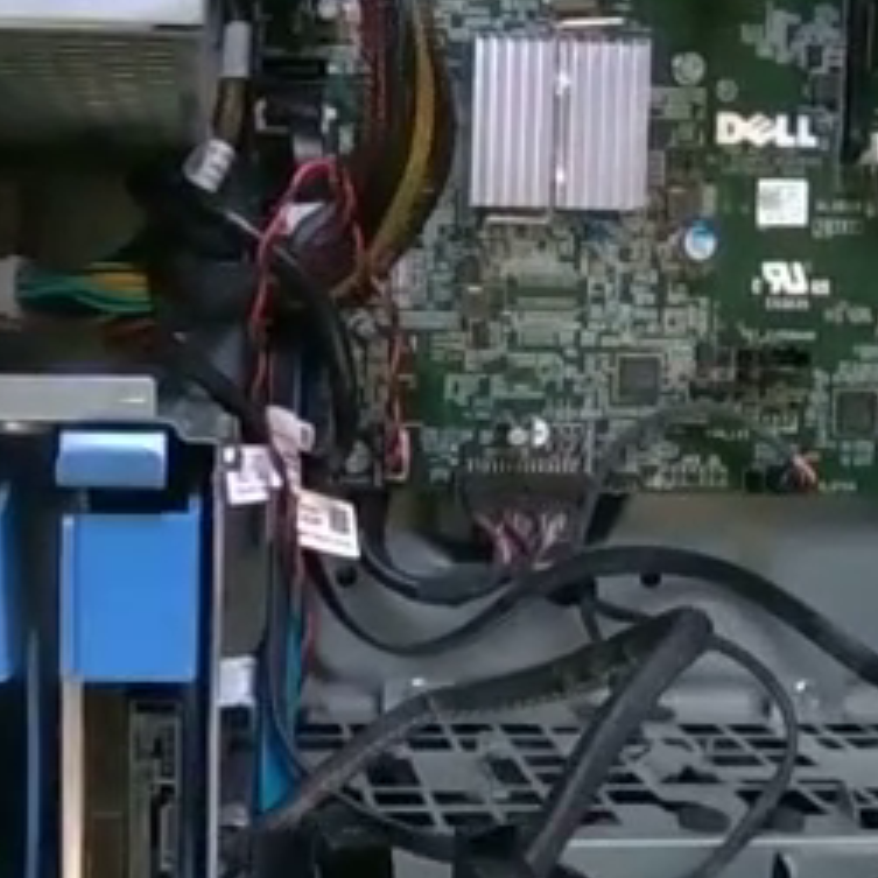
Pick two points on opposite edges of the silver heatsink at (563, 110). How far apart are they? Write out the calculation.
Physical size ≈ 4.2 cm
Edges: (563, 33), (563, 208)
Size in pixels = 208 - 33 = 175 px
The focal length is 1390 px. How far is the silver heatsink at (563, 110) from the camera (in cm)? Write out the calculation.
Distance = focal length · physical size / size in pixels = 1390 · 4.2 / 175 = 33.4 cm
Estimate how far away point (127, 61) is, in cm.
22.2
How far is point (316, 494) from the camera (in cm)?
30.8
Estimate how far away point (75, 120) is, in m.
0.29
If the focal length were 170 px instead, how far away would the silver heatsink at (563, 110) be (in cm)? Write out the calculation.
Distance = focal length · physical size / size in pixels = 170 · 4.2 / 175 = 4.1 cm
